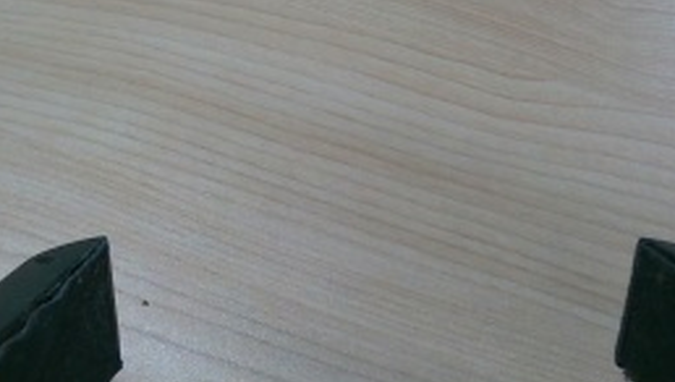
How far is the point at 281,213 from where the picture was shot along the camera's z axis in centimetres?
15.1

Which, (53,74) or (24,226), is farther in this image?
(53,74)

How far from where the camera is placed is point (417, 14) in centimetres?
20.2

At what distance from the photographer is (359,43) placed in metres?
0.193

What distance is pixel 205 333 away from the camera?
0.130 meters

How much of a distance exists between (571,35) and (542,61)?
1.8 cm

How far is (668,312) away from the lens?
8.5 centimetres

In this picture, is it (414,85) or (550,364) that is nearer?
(550,364)

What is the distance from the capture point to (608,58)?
0.626 ft

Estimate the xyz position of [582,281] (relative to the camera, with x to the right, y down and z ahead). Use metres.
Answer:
(0.060, 0.022, 0.142)

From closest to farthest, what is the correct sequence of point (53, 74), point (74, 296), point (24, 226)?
1. point (74, 296)
2. point (24, 226)
3. point (53, 74)

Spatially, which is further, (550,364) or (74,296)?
(550,364)

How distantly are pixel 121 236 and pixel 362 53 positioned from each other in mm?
96

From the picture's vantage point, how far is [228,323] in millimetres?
132

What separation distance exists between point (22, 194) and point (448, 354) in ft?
0.393

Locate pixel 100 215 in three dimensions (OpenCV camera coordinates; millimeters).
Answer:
(-63, 7, 149)

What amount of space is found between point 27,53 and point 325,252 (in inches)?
4.87

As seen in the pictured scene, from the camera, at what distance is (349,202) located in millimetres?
154

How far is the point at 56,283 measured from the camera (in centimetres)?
7.5

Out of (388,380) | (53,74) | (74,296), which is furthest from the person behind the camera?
(53,74)

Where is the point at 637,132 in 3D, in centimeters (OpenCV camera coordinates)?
(8.8, -1.7, 17.2)

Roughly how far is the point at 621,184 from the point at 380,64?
0.262 ft

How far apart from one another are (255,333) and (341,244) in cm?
3.2
